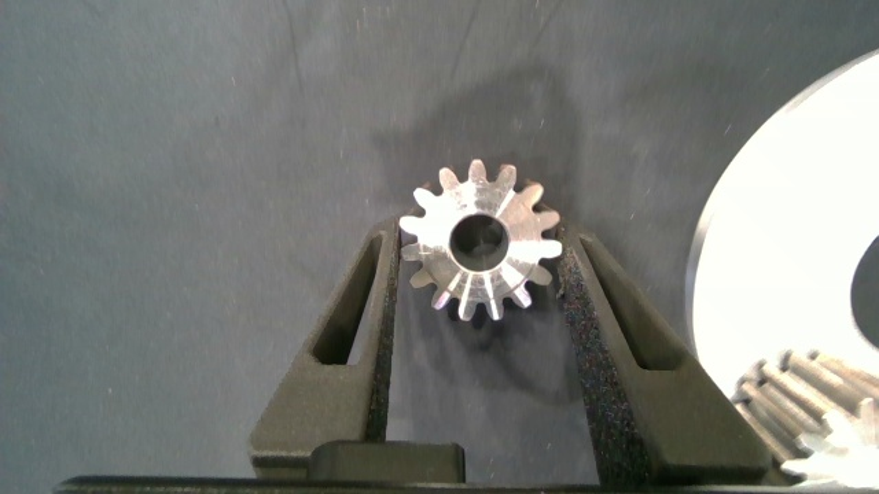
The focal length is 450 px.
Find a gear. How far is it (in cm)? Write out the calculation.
Pixel: (481, 247)
Edge pixels: (476, 159), (484, 303)
Size in the image = sqrt((484 - 476)^2 + (303 - 159)^2) = 144 px
Actual size ≈ 3.8 cm
Distance from the camera = focal length * actual size / size in the image = 450 * 3.8 / 144 = 11.9 cm
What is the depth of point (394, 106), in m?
0.133
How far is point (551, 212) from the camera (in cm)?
11.7
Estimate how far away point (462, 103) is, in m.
0.132
